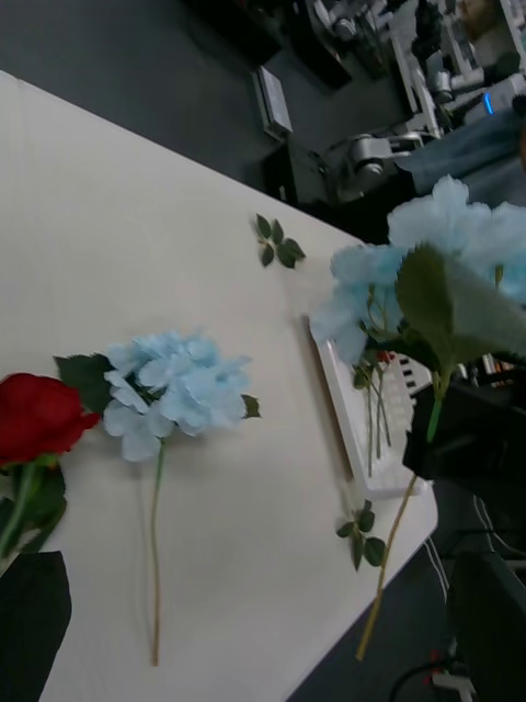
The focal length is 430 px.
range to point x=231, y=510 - 521 mm
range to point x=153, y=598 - 412 mm
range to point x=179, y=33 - 2095 mm
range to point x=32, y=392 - 315 mm
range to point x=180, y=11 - 2149 mm
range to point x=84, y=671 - 347 mm
